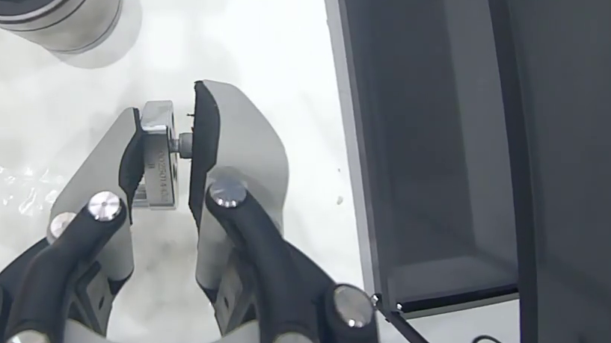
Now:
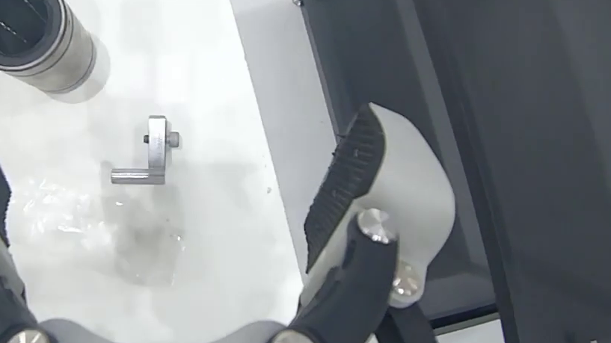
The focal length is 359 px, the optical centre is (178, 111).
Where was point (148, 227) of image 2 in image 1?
[180, 239]
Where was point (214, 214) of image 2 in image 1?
hidden
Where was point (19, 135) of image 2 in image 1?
[14, 108]
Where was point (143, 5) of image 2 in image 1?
out of view
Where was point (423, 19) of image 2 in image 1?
out of view
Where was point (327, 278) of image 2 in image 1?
on the gripper
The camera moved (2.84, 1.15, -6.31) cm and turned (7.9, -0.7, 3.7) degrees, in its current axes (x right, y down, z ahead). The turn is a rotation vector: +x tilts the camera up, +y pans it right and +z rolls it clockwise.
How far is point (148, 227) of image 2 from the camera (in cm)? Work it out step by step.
In image 1: (180, 239)
Lens distortion: small
Without the rotation = (180, 239) rotated by (-7.9, 0.7, -3.7) degrees = (195, 298)
Disparity in y = 298 - 227 = 71 px
Pixels from centre = 298 - 111 = 187 px
Depth = (focal length * move down - pixels from centre * move ahead) / disparity = (359 * 1.15 - 187 * (-6.31)) / 71 = (412.85 - (-1179.97)) / 71 = 1592.82 / 71 = 22.4 cm
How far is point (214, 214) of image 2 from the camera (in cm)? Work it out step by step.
In image 1: hidden, so can't triangulate
Estimated depth ~ 23.1 cm
